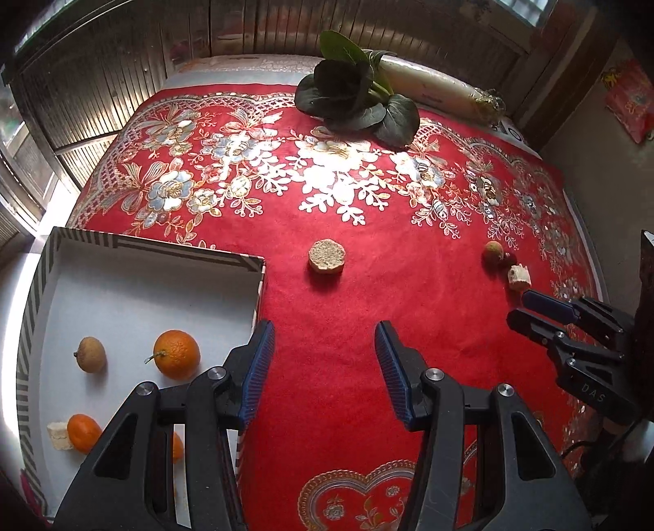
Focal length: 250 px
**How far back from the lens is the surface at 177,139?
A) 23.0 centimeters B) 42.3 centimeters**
A) 23.0 centimeters

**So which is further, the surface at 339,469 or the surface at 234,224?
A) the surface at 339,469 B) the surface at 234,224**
B) the surface at 234,224

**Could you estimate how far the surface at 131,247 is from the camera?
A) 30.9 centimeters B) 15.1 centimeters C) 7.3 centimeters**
B) 15.1 centimeters

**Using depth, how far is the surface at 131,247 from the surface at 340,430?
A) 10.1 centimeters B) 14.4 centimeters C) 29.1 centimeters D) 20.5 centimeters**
D) 20.5 centimeters

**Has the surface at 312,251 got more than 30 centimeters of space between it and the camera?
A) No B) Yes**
A) No

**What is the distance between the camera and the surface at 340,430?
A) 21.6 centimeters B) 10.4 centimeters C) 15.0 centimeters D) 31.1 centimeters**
C) 15.0 centimeters

